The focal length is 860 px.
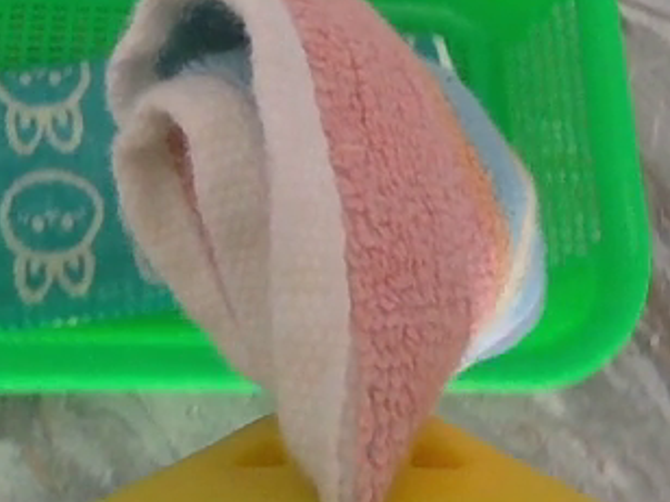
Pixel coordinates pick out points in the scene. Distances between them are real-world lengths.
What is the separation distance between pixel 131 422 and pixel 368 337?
386 millimetres

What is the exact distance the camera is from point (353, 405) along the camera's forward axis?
0.233ft

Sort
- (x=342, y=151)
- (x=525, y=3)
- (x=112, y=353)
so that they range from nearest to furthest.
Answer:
(x=342, y=151) → (x=112, y=353) → (x=525, y=3)

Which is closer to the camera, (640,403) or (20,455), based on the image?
(20,455)

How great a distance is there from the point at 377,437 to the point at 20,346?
30.4cm

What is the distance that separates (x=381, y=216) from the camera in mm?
74

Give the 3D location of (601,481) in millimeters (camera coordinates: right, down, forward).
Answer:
(139, 120, 463)

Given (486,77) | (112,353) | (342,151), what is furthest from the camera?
(486,77)

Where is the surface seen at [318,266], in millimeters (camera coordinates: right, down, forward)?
(-1, 1, 71)

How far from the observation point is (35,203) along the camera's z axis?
427 mm

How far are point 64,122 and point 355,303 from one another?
400 mm

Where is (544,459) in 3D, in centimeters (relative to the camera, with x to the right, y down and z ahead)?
(11.0, 10.8, 46.1)

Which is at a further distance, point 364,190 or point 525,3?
point 525,3

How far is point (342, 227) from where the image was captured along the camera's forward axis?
71mm

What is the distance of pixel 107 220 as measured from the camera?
43.2 cm

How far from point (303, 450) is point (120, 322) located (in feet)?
1.23

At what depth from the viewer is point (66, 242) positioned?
1.397 feet

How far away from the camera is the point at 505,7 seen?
1.552ft

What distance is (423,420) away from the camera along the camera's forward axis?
0.08 meters

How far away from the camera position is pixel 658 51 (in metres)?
0.53

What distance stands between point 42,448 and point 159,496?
38.1cm

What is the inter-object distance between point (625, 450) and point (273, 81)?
17.43 inches

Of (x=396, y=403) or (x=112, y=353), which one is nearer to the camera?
(x=396, y=403)
